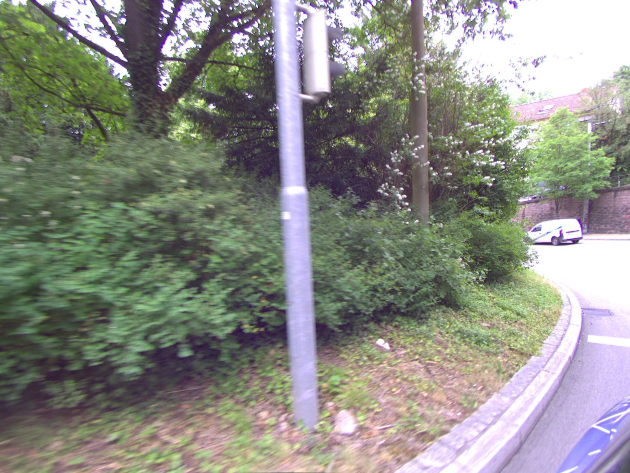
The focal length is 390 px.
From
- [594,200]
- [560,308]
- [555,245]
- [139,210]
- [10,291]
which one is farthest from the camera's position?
[594,200]

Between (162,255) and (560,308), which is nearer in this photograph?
(162,255)

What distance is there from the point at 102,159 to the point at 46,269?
112cm

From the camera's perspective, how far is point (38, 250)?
2700 mm

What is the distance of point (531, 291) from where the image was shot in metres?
8.53

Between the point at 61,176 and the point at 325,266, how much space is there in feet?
8.59

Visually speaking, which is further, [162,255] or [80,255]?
[162,255]

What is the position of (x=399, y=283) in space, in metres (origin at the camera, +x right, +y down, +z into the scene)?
(1.10, 0.59, 5.19)

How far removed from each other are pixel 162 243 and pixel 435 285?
4.32m

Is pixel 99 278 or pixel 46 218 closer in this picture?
pixel 99 278

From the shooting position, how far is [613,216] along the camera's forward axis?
34130 millimetres

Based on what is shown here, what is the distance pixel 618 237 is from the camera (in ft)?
95.7

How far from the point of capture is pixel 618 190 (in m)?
33.8

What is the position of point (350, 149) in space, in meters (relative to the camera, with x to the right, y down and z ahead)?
(1.04, -2.47, 11.62)

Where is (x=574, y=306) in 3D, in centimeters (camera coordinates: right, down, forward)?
(513, 134, 810)

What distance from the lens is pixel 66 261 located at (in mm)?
2608

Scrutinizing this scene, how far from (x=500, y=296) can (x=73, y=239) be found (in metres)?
6.80

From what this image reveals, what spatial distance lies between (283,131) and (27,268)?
1.96 metres

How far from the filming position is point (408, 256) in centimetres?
578

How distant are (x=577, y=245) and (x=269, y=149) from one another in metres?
25.6

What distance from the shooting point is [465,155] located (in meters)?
7.81

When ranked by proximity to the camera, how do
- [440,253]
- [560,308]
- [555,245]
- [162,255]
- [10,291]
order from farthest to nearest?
1. [555,245]
2. [560,308]
3. [440,253]
4. [162,255]
5. [10,291]

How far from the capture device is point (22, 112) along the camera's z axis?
3021 millimetres
